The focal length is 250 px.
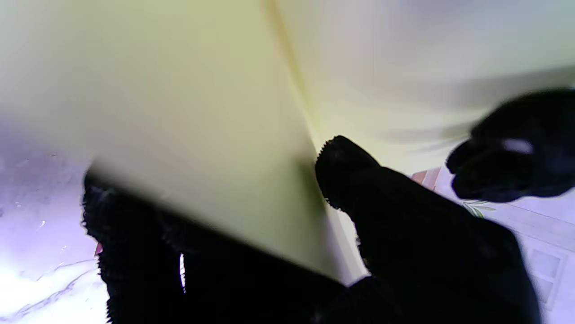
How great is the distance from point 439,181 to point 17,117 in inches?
24.17

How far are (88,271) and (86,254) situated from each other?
13mm

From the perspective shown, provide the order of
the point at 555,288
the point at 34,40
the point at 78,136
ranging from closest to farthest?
the point at 34,40
the point at 78,136
the point at 555,288

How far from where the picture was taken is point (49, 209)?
10.5 cm

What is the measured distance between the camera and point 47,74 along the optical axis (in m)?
0.085

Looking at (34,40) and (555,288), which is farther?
(555,288)

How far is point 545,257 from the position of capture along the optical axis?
0.411 meters

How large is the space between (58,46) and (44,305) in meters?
0.122

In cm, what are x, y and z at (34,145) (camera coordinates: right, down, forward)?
(-9.5, -0.8, 9.3)

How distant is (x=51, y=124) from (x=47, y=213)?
0.130ft

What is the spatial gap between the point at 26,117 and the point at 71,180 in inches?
1.25

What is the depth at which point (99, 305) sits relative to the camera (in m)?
0.144

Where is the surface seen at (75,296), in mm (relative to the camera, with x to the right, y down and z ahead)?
(-111, 71, 130)

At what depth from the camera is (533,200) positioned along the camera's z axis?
1.468 ft

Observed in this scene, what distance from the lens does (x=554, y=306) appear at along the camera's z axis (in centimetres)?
38.3

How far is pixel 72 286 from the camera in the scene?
0.414 ft

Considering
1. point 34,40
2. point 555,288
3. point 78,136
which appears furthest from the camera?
point 555,288

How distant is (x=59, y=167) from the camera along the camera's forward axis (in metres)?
0.103

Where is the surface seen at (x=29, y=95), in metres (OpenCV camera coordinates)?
(-0.091, -0.025, 0.086)

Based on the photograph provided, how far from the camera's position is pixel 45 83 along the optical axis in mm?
87

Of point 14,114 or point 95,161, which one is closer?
point 14,114
